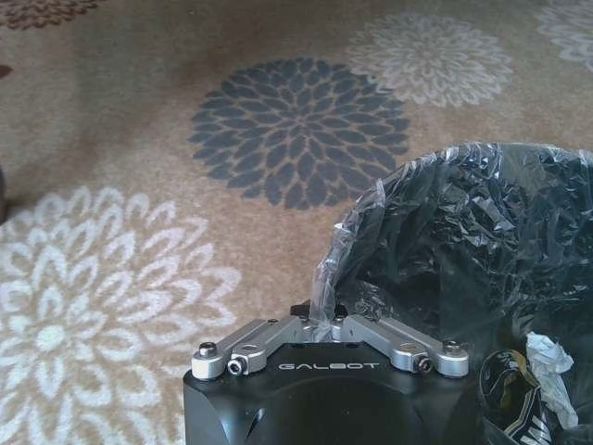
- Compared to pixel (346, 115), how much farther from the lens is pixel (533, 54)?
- 11.1 cm
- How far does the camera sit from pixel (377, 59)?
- 73.3 cm
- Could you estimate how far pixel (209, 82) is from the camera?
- 68.5 cm
